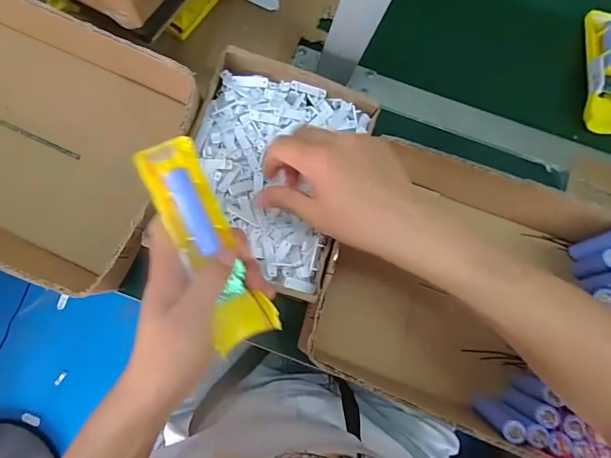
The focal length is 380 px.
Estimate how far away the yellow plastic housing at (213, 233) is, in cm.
28.7
